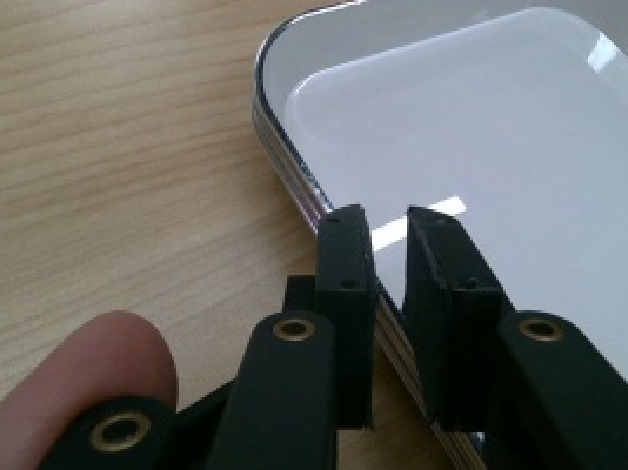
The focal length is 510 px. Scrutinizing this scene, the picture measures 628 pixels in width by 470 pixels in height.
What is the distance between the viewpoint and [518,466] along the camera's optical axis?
6.7cm

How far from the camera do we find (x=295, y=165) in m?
0.112

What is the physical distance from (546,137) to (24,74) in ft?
0.559

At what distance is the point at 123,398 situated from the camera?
6.4 centimetres

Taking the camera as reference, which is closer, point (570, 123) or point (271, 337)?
point (271, 337)

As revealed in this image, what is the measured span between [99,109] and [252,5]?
6.9 cm

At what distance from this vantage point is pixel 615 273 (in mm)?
156

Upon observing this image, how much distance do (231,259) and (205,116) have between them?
0.049 meters

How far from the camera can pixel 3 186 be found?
0.457ft

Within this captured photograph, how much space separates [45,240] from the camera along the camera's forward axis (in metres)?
0.134

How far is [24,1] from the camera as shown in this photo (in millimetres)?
170

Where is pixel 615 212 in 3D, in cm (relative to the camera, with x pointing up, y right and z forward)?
(0.8, 10.1, 16.6)

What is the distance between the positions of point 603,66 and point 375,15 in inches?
3.79

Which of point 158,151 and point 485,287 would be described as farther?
point 158,151

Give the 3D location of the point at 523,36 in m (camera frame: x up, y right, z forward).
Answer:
(0.077, 0.081, 0.192)

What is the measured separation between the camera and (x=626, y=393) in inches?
2.20

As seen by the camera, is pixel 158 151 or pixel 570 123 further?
pixel 570 123
